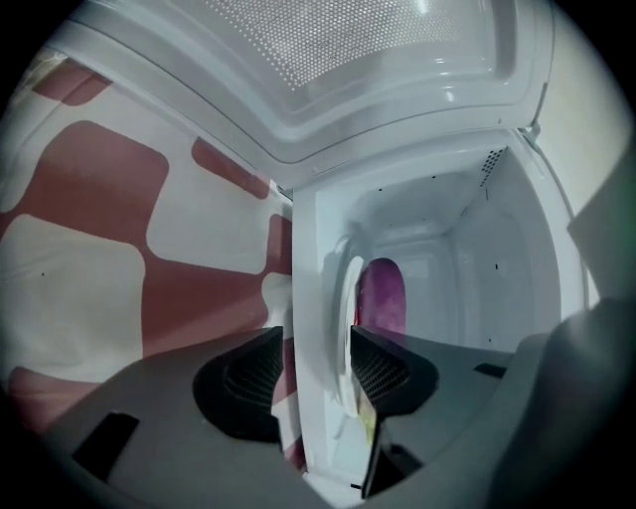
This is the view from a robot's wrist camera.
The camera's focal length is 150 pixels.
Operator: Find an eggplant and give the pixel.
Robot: x=382, y=294
